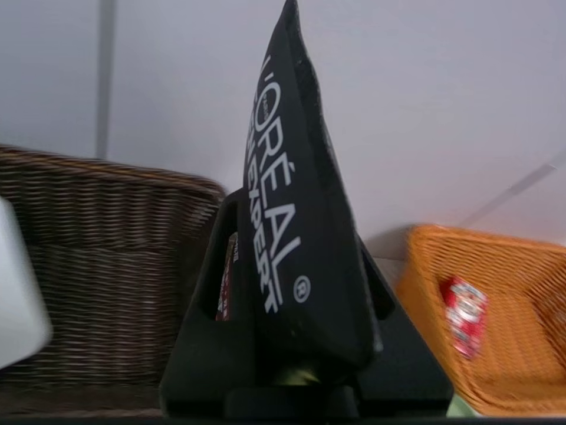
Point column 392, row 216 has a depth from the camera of 428 mm.
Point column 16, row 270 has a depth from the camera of 265 mm.
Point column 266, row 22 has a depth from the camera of 225 mm.
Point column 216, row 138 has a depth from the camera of 300 mm.
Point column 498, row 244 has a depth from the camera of 478 mm.
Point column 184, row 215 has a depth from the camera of 348 mm.
